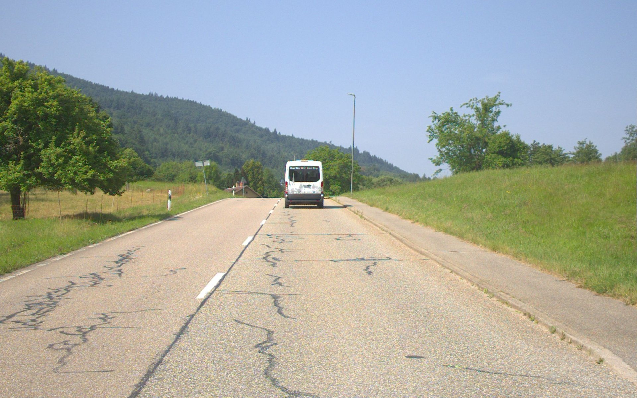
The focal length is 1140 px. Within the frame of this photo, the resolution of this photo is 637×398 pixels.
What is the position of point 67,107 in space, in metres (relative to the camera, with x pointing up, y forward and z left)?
(3.14, 41.21, 9.01)

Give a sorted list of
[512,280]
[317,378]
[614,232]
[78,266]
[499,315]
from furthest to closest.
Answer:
[614,232] → [78,266] → [512,280] → [499,315] → [317,378]

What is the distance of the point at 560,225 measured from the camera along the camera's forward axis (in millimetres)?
25991

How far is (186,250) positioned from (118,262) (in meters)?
3.16

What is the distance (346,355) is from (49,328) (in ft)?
12.5

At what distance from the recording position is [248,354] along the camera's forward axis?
10129 millimetres

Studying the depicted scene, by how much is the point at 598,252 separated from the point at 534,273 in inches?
137

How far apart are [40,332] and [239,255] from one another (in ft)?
38.1

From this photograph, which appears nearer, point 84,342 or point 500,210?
point 84,342

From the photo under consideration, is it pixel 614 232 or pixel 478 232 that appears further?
pixel 478 232

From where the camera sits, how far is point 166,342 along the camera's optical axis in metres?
10.9

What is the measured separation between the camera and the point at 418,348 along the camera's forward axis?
34.9 ft

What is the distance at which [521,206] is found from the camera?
30.7 meters

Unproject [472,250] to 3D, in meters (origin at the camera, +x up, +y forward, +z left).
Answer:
(-1.17, 24.09, -3.31)

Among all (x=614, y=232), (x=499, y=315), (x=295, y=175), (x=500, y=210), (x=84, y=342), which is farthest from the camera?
(x=295, y=175)

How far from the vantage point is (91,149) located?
40765 mm

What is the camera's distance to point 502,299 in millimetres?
14814

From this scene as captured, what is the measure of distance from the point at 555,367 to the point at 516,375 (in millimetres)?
586

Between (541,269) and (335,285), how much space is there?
426 cm

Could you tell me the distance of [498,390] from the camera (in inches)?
331

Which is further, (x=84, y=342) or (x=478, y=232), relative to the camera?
(x=478, y=232)

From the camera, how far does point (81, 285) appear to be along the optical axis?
700 inches

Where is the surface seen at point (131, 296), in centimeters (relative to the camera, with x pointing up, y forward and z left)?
(-138, 1558, 254)
